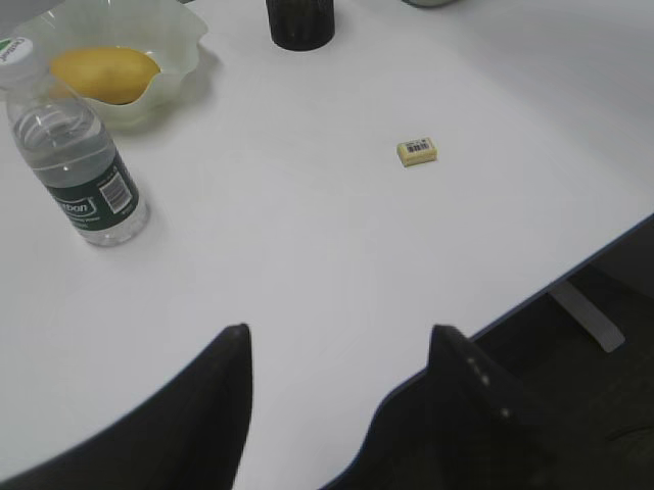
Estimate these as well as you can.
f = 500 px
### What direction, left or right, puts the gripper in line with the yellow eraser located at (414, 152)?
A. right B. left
A

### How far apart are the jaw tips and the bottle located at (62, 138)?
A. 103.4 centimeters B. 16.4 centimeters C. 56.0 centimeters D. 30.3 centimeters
D

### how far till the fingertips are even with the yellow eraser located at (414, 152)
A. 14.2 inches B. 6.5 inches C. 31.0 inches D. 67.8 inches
A

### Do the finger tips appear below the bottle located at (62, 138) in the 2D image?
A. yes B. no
A

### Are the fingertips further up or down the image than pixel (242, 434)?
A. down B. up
B

